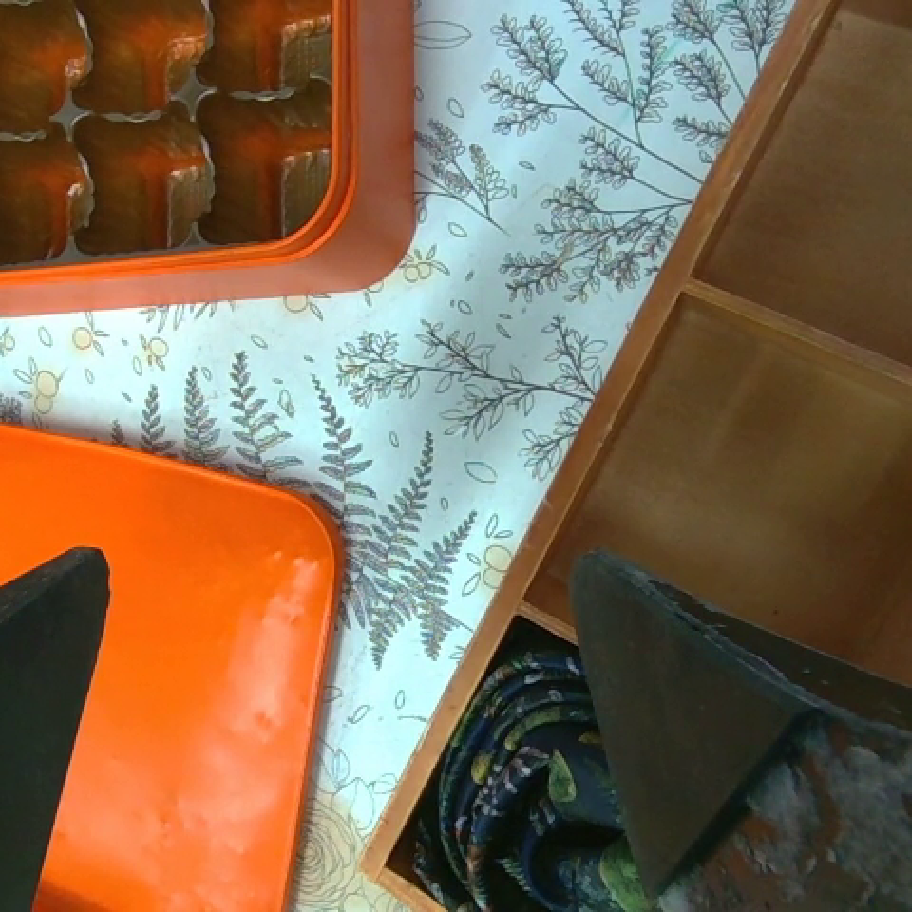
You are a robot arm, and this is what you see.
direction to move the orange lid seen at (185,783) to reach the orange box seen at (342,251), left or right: right
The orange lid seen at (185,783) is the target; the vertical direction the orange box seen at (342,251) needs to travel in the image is down.
